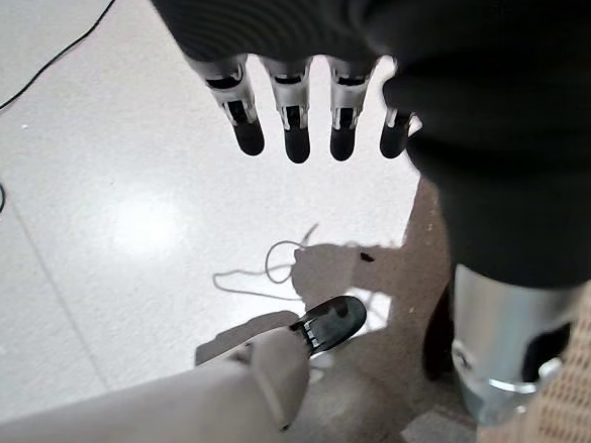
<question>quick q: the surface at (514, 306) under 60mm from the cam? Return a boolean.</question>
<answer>False</answer>
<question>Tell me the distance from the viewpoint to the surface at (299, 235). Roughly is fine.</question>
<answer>About 557mm</answer>
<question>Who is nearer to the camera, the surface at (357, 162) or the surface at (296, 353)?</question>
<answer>The surface at (296, 353)</answer>
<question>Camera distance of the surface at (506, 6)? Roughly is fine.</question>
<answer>About 47mm</answer>
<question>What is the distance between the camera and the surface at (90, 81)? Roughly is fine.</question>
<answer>About 654mm</answer>
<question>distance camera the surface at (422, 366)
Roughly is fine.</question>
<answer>About 491mm</answer>
